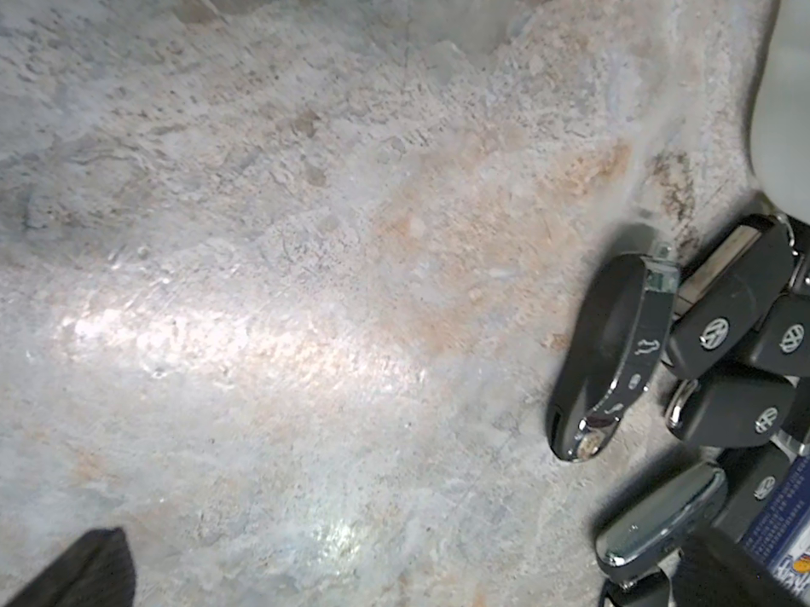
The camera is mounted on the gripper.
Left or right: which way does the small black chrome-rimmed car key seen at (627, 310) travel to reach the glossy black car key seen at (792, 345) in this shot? Right.
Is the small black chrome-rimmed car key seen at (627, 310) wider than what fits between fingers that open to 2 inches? No.
